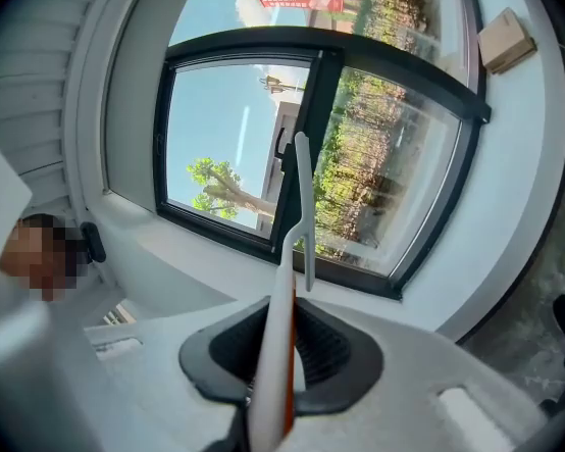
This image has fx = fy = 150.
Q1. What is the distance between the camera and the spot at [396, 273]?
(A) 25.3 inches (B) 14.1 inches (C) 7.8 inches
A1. (A) 25.3 inches

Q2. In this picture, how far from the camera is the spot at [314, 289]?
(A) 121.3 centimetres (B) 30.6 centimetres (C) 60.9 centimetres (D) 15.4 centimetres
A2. (C) 60.9 centimetres

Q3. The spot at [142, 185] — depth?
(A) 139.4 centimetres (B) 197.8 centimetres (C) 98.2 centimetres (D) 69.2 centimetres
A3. (D) 69.2 centimetres

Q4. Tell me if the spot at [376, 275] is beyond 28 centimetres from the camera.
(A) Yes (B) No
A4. (A) Yes

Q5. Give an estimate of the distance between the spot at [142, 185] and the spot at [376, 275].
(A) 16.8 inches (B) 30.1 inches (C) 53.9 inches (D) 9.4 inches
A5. (C) 53.9 inches

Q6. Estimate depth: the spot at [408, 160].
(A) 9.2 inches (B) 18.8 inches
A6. (B) 18.8 inches

